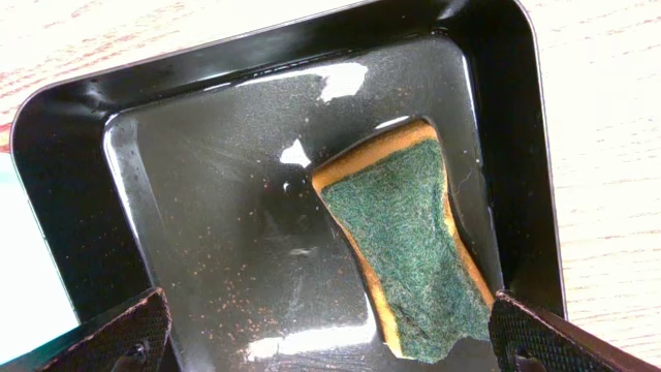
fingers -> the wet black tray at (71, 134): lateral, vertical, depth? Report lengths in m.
left 0.107 metres, up 0.032 metres, forward 0.062 metres
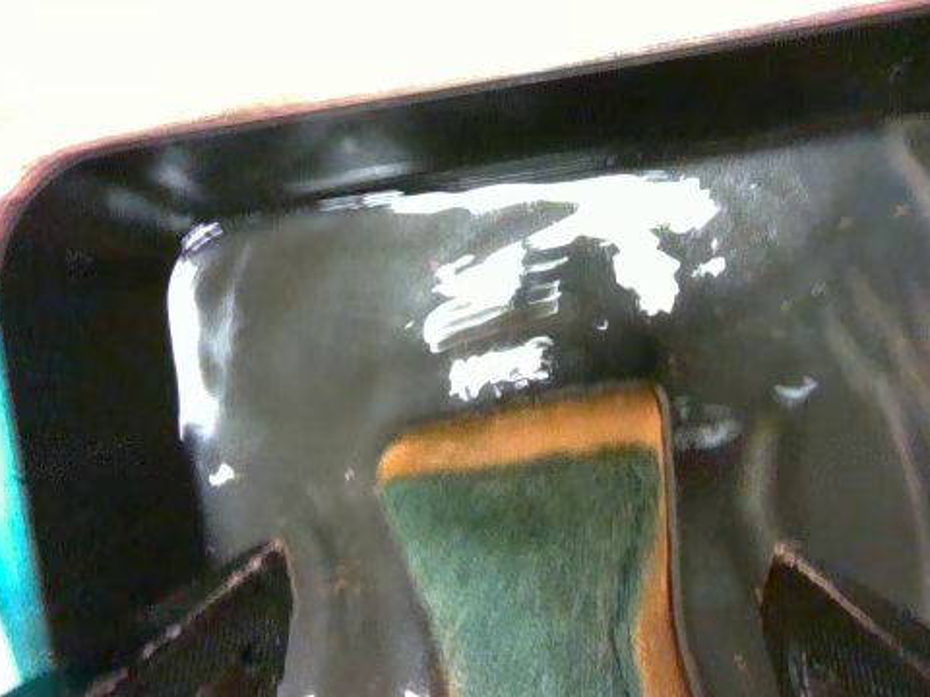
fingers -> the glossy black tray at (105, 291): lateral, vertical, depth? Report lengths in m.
left 0.083 metres, up 0.030 metres, forward 0.044 metres
